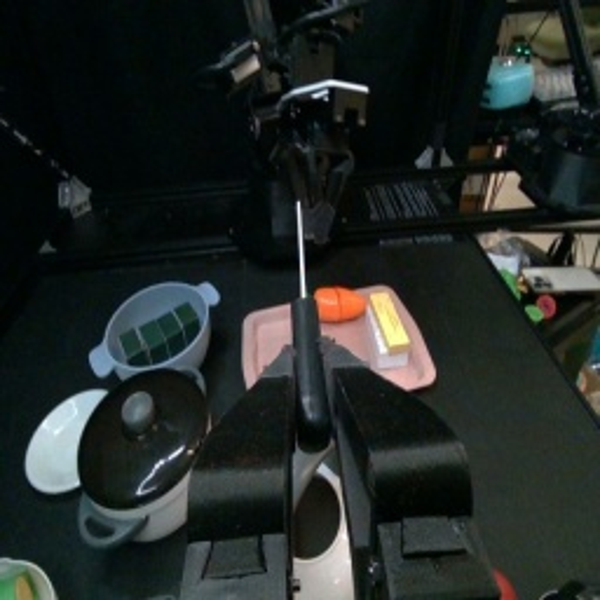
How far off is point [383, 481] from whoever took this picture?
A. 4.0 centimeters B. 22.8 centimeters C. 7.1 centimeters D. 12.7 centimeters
C
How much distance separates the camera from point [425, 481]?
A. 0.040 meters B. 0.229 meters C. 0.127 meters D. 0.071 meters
D
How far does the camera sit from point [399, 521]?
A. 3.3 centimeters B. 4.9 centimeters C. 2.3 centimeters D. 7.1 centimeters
D
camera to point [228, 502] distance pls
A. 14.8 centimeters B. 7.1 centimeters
B
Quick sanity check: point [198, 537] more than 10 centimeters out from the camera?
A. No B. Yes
A
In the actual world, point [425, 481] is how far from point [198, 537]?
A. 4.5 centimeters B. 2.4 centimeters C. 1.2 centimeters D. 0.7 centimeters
A
